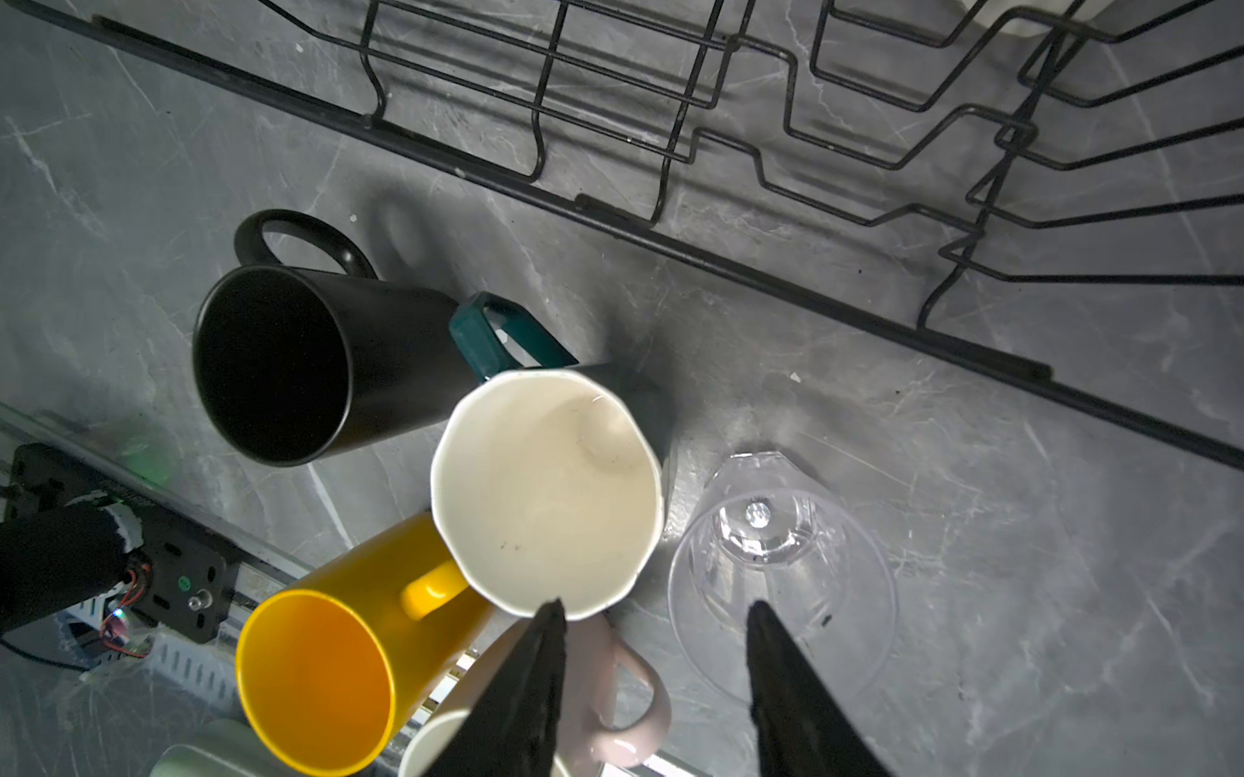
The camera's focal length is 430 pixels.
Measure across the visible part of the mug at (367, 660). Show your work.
Physical span ≈ 7.3 cm
Endpoints: (309, 573), (407, 720)
Span in pixels = sqrt((407 - 309)^2 + (720 - 573)^2) = 177 px
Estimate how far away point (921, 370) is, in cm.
22.9
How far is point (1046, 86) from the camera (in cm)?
19.2
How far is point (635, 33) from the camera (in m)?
0.233
